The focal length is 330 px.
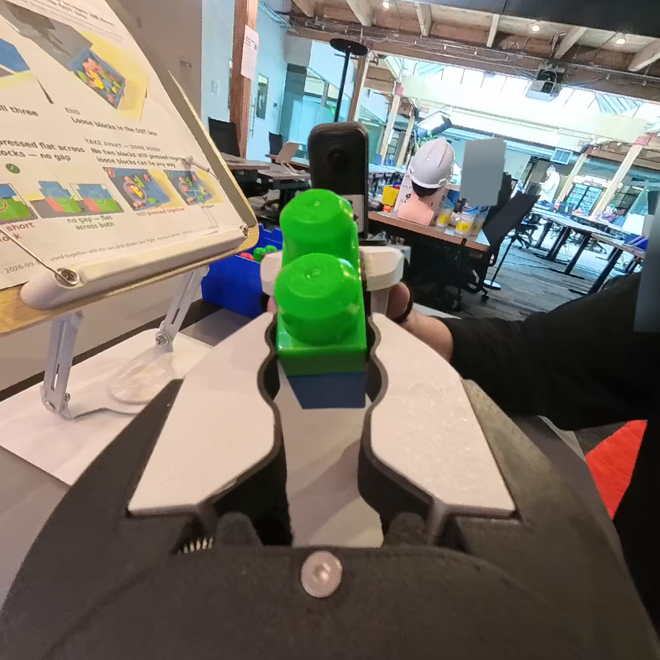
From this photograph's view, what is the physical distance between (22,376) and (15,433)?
8.8cm

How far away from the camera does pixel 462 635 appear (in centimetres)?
4.2

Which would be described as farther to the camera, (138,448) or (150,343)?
(150,343)

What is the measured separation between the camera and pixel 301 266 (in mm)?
106

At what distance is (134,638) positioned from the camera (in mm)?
41

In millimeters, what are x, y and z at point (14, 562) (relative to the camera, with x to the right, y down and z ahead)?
(-208, 153, 208)

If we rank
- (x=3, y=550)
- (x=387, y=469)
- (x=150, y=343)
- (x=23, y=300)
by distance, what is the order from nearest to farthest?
(x=387, y=469), (x=23, y=300), (x=3, y=550), (x=150, y=343)

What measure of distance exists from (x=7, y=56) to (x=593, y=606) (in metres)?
0.386

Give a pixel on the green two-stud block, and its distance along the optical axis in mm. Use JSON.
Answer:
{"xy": [320, 291], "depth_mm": 100}

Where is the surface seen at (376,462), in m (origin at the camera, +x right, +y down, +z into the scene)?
(0.010, 0.028, 0.069)

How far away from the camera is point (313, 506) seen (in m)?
0.288

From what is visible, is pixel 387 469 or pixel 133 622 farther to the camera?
pixel 387 469

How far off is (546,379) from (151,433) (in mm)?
441

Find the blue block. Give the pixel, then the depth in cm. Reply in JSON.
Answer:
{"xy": [328, 389], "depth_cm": 13.7}

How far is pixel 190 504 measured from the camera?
60 millimetres

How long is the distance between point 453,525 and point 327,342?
0.215ft

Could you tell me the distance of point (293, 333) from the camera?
0.112 m

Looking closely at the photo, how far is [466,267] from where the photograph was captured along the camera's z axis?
2.175 metres

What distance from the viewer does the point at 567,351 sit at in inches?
14.81
